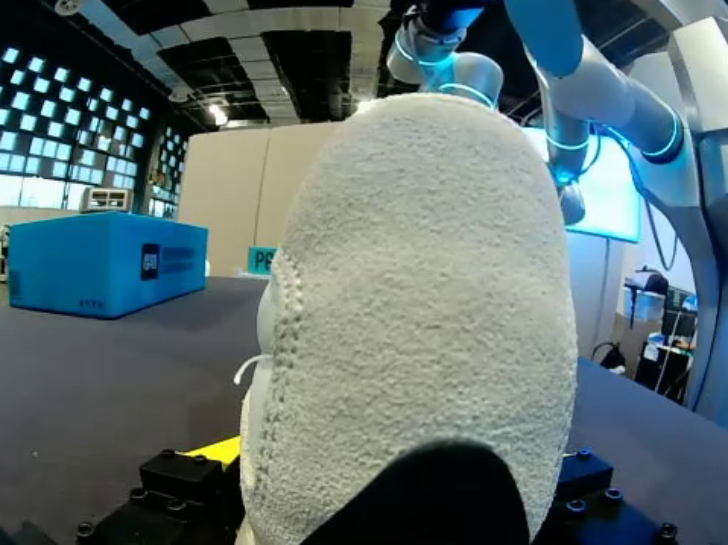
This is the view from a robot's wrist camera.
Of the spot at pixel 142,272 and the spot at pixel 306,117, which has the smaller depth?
the spot at pixel 142,272
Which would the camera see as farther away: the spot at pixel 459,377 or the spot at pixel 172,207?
the spot at pixel 172,207
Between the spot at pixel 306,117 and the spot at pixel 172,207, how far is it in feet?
11.5 feet
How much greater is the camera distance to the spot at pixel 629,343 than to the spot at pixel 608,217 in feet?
1.6 feet
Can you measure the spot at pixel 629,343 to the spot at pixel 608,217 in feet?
4.2 feet
